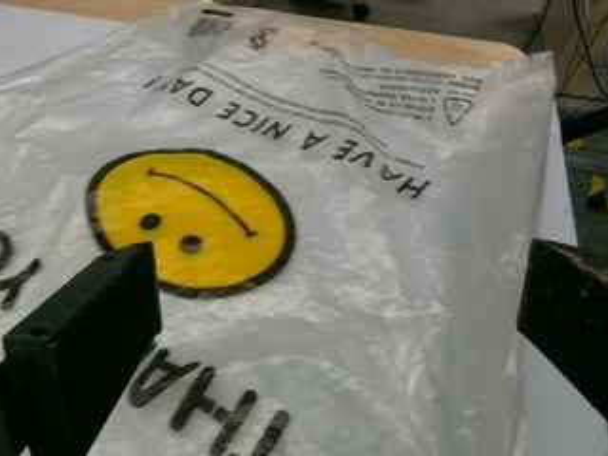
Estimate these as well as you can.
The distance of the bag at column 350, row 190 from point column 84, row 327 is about 191mm.
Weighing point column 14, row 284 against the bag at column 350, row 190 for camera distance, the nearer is point column 14, row 284.
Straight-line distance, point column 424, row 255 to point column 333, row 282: 51mm.
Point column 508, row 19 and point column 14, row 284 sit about 2001mm from each other.
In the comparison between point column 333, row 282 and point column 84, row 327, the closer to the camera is point column 84, row 327.
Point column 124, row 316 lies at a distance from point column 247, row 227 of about 145mm.
